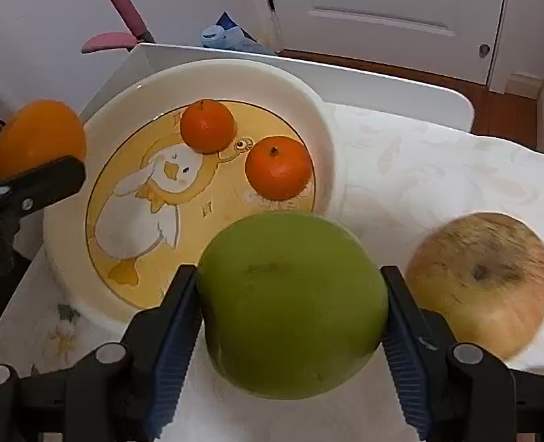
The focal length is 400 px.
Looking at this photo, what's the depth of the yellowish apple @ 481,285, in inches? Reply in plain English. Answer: Seen from the camera, the yellowish apple @ 481,285 lies at a depth of 5.6 inches.
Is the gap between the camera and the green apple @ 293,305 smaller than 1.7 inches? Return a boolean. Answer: False
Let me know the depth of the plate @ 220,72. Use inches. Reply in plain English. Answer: In this image, the depth of the plate @ 220,72 is roughly 10.8 inches.
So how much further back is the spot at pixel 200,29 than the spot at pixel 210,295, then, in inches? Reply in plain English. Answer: The additional distance from the camera to the spot at pixel 200,29, beyond the spot at pixel 210,295, is 36.8 inches.
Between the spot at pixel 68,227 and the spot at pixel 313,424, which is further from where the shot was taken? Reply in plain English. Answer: Of the two, the spot at pixel 313,424 and the spot at pixel 68,227, the farther is the spot at pixel 68,227.
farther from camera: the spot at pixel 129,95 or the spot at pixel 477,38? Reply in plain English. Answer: Of the spot at pixel 129,95 and the spot at pixel 477,38, the one with the larger depth is the spot at pixel 477,38.
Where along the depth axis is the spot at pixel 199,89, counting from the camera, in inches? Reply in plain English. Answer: The z-distance from the camera to the spot at pixel 199,89 is 11.2 inches.
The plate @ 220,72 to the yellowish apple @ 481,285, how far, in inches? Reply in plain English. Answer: The estimated distance from the yellowish apple @ 481,285 to the plate @ 220,72 is 8.8 inches.
